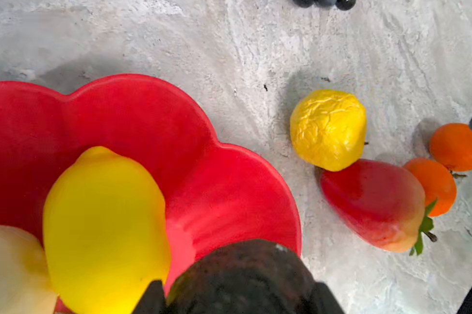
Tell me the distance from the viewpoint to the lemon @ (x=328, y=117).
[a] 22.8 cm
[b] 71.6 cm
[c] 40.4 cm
[a] 22.8 cm

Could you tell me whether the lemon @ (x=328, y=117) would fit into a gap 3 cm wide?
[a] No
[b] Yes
[a] No

